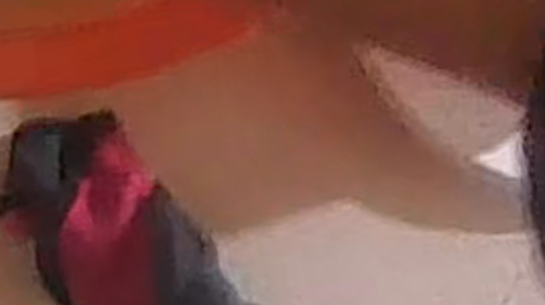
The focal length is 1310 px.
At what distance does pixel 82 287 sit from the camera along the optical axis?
0.541m

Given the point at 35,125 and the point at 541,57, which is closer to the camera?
the point at 541,57

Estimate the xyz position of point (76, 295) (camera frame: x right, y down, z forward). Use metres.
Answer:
(-0.081, 0.059, 0.542)

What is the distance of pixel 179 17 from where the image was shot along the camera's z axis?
1.441 ft

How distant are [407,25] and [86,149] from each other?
0.736ft

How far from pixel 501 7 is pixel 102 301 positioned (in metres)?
0.255

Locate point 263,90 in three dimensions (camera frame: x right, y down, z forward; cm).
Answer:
(-0.4, -2.9, 61.9)

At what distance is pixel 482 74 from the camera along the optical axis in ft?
1.175

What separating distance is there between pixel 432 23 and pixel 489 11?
0.019m

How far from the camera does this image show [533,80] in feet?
1.131

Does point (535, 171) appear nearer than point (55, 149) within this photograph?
Yes

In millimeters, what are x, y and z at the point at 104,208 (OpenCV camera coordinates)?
(-69, 23, 541)

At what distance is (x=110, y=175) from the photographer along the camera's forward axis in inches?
21.60

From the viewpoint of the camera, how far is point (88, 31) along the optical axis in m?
0.445

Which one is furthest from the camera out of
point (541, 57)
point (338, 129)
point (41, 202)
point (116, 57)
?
point (338, 129)

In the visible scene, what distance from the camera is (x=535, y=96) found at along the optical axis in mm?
346

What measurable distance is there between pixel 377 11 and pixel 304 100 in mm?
248

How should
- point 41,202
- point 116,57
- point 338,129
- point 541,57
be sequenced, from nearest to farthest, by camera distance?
point 541,57 → point 116,57 → point 41,202 → point 338,129

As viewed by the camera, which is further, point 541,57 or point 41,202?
point 41,202

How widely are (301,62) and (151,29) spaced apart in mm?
181

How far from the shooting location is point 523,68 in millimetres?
346

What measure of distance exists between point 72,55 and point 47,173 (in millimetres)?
114

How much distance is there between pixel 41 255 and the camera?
0.547 meters
